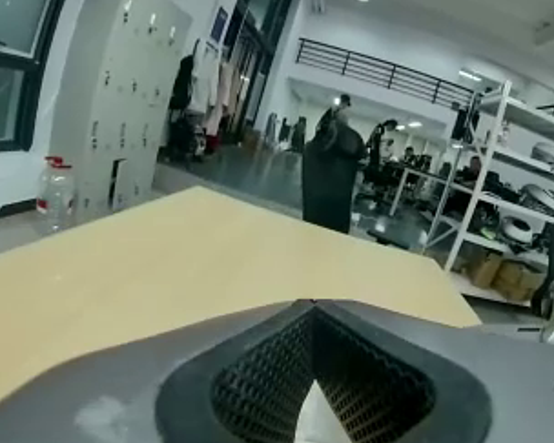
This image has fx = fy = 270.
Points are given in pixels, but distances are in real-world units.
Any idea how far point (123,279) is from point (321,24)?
It's about 4.87 m.
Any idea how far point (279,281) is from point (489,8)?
It's about 3.13 m.
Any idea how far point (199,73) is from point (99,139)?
It's about 1.54 m.
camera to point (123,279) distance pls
0.48 m or so.
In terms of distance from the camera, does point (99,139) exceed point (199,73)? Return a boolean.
False
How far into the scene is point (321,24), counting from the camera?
Looks like 3.83 m.
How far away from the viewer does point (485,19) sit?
Estimated at 1.74 m.
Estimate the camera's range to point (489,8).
I'd estimate 1.68 m.
